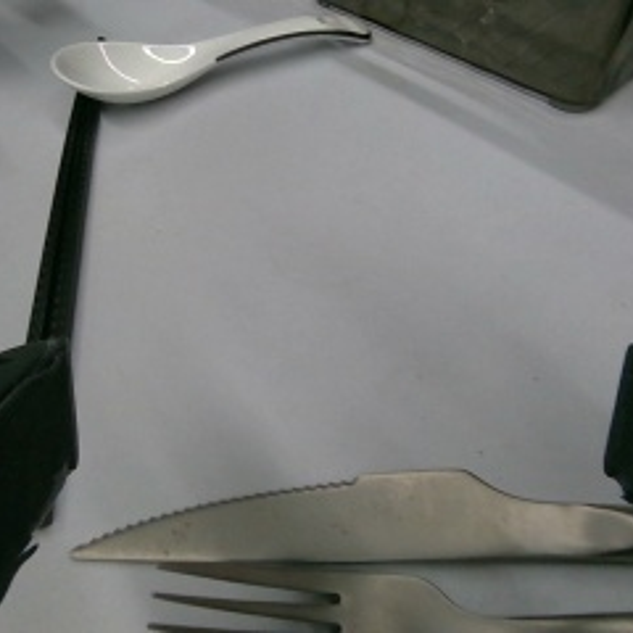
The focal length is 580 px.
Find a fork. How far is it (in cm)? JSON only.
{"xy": [365, 602], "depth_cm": 12.1}
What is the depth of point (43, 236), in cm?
20.9
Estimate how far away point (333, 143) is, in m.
0.214
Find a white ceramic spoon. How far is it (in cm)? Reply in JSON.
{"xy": [120, 72], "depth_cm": 24.5}
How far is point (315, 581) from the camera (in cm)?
12.5
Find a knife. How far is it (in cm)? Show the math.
Position in the image: (420, 515)
Opposite edges: (378, 474), (378, 561)
Span in the image = 561 − 474 = 87 px
True span ≈ 1.9 cm
Distance from the camera = focal length × true span / span in the image = 580 × 1.9 / 87 = 12.7 cm
